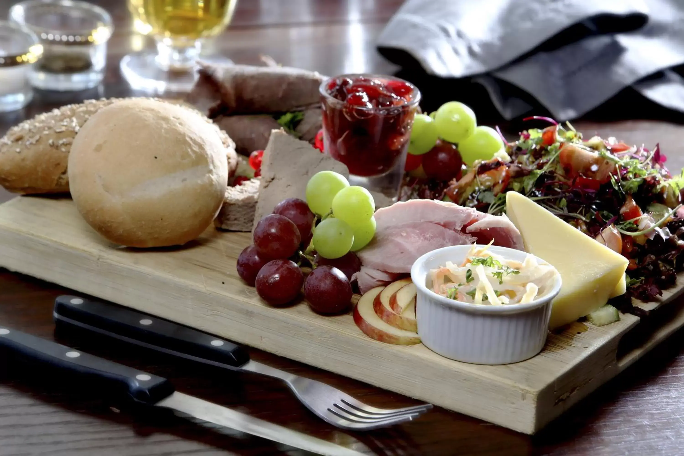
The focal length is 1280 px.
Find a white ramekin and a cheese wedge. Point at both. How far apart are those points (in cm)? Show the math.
White ramekin: pixel (479, 321), depth ≈ 61.9 cm
Cheese wedge: pixel (569, 260), depth ≈ 66.1 cm
Gap across the image ≈ 5.8 cm
Depth gap = 66.1 - 61.9 = 4.2 cm
Total distance = √(gap across the image² + depth gap²) = √(5.8² + 4.2²) = 7.2 cm
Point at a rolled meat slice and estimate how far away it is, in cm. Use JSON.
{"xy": [254, 89], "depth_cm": 90.5}
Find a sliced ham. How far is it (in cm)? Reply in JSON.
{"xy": [425, 236], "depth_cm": 69.0}
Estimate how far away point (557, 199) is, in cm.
75.1
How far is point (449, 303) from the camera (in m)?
0.619
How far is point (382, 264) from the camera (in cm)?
68.4
